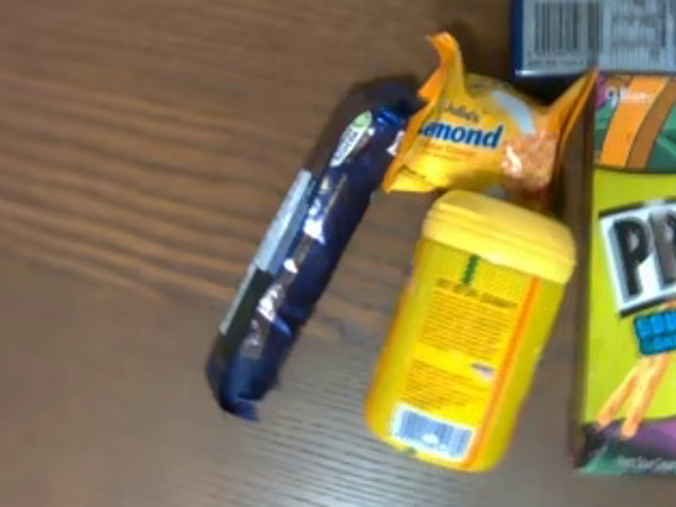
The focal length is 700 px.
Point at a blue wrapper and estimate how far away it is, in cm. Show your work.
Position in the image: (335, 183)
Edges: (220, 404), (390, 81)
Size in pixels = √((390 − 220)² + (404 − 81)²) = 365 px
Physical size ≈ 14.3 cm
Distance = focal length × physical size ÷ size in pixels = 700 × 14.3 ÷ 365 = 27.4 cm
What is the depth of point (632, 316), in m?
0.257
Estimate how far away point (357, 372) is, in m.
0.296
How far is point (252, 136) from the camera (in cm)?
29.2
